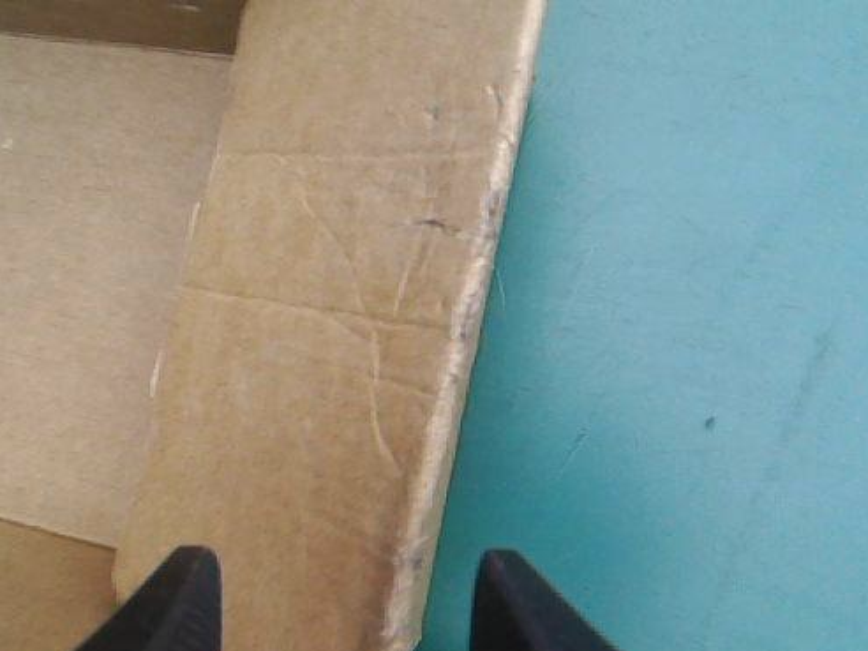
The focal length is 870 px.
> Side offset from my fingertips to the box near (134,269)?
left by 7.3 cm
> Along the direction of approach, how far does the box lie ahead of the tips?
~20.1 cm
